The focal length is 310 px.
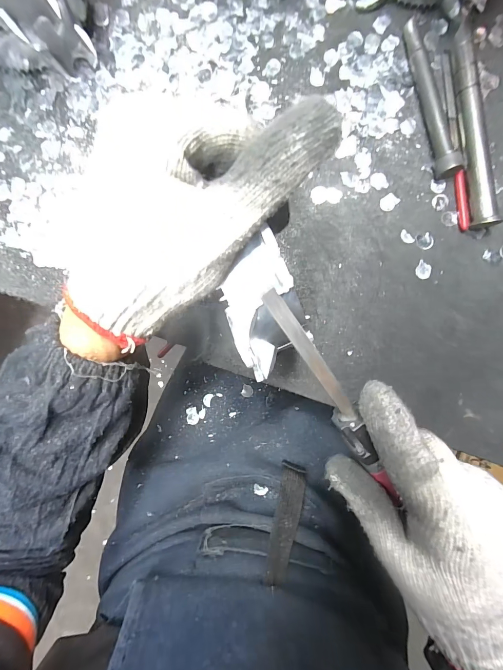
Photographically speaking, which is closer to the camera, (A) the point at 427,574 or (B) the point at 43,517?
(A) the point at 427,574

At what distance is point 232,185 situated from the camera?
0.448ft

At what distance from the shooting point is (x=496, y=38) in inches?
12.40

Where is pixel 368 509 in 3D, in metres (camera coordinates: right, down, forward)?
(0.073, 0.109, 0.196)

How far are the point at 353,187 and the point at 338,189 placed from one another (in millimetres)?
15

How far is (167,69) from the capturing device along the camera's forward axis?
304mm

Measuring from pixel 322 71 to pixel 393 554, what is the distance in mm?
411

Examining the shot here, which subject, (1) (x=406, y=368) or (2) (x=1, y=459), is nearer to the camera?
(2) (x=1, y=459)

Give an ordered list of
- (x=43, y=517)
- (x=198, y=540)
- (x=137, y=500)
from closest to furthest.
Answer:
(x=43, y=517) → (x=198, y=540) → (x=137, y=500)

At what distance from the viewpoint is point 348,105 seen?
308mm

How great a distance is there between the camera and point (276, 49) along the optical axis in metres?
0.31

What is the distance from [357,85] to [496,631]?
1.419 feet

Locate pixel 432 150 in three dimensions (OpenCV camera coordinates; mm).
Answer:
(177, -181, 308)

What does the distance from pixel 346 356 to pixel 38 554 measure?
29.2cm

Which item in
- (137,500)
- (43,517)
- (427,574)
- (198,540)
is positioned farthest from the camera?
(137,500)

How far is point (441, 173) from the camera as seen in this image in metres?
0.30

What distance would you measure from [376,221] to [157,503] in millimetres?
365

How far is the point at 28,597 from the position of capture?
215 millimetres

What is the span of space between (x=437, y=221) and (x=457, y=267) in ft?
0.16

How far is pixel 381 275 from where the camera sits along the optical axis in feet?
1.01

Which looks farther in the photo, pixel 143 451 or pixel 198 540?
pixel 143 451

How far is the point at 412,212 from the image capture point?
310 mm

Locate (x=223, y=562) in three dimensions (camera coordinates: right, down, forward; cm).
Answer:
(-2.5, 20.2, 28.1)
